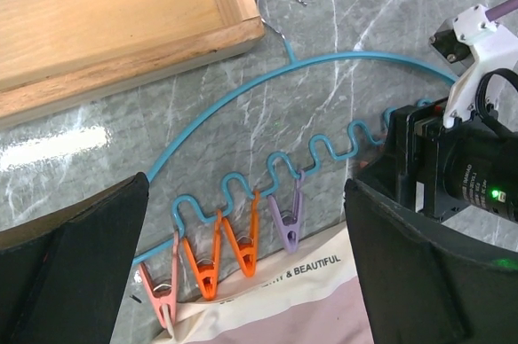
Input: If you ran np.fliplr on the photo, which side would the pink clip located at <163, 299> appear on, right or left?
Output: right
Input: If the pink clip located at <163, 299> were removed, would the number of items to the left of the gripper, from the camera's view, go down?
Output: yes
